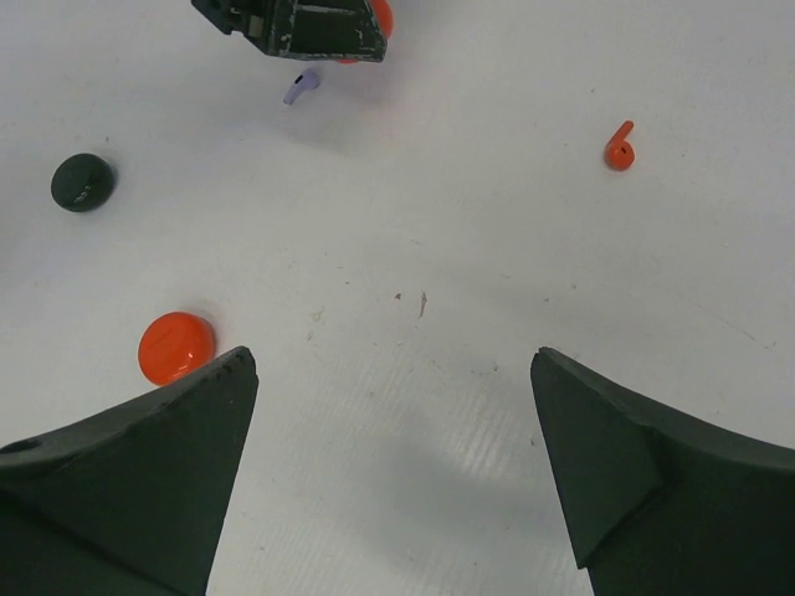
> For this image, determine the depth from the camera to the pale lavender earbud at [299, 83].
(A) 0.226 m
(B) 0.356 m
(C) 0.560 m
B
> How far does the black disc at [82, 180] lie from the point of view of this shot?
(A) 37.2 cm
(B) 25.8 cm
A
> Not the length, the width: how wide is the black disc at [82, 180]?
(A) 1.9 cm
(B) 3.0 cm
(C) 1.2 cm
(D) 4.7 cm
D
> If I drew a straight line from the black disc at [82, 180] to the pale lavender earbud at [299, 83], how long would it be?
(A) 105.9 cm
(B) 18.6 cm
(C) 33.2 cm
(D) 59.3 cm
B
